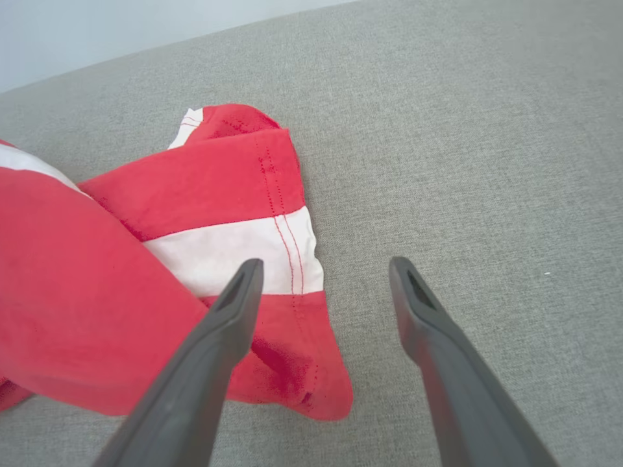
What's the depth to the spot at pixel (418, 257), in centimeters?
17 cm
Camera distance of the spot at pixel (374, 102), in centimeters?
24 cm
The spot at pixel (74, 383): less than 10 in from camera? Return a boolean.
true
